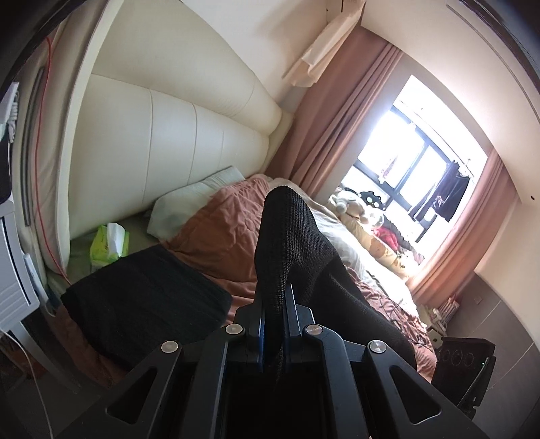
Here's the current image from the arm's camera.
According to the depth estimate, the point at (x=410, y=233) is 235.8cm from the camera.
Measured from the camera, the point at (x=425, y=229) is 230.3cm away.
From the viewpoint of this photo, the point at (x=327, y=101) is 142.1cm away.
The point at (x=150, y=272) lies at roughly 33.7cm from the camera.
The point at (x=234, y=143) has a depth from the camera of 93.5cm.
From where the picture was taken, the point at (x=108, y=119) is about 28.1cm away.
